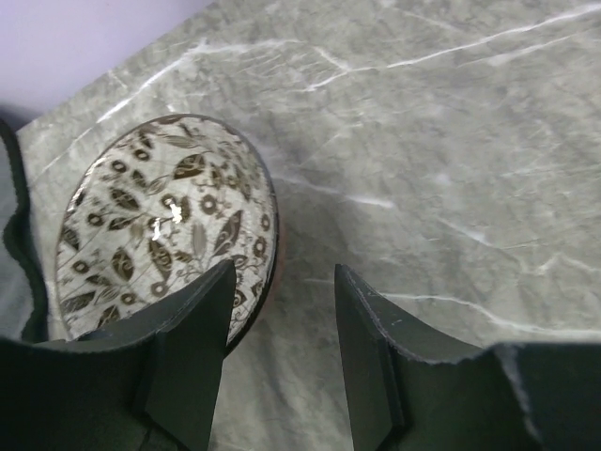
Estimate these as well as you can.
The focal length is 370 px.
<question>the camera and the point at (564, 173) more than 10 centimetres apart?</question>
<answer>yep</answer>
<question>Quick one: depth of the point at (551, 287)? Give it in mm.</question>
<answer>151 millimetres or so.</answer>
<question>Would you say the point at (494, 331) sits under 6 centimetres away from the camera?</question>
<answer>nope</answer>
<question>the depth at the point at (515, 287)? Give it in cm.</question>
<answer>The point at (515, 287) sits about 16 centimetres away.</answer>
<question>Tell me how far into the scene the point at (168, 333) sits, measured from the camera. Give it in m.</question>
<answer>About 0.08 metres.</answer>
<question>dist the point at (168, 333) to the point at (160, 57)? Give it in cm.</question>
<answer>Roughly 25 centimetres in a straight line.</answer>
